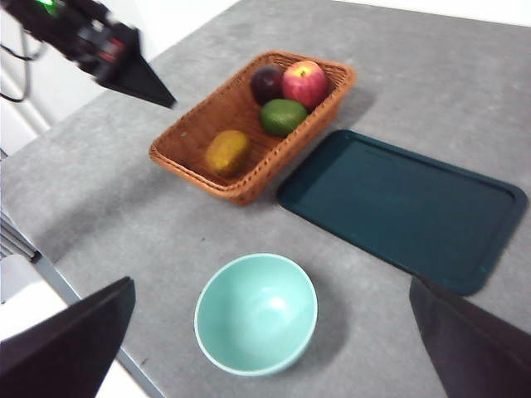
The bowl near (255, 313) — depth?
Estimated at 42 centimetres.

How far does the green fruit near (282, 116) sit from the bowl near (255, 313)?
About 27 centimetres, straight-line.

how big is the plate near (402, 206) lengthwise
Looks like 27 centimetres.

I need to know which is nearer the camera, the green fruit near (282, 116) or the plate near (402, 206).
It looks like the plate is nearer.

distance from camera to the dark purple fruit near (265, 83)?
It's roughly 58 centimetres from the lens.

